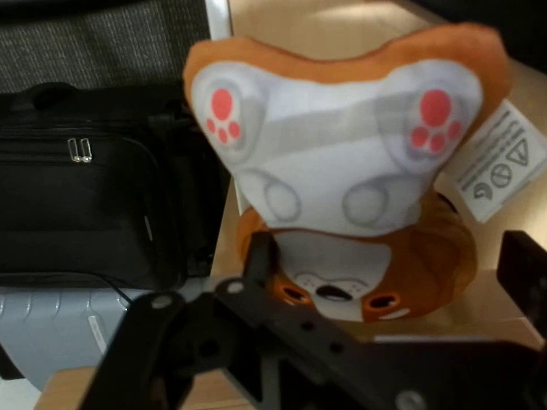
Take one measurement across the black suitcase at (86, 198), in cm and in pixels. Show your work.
Actual size ≈ 37.4 cm
Endpoints: (86, 90), (86, 286)
Size in the image = 286 - 90 = 196 px
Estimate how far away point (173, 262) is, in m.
0.820
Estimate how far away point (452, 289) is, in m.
0.167
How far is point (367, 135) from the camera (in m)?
0.114
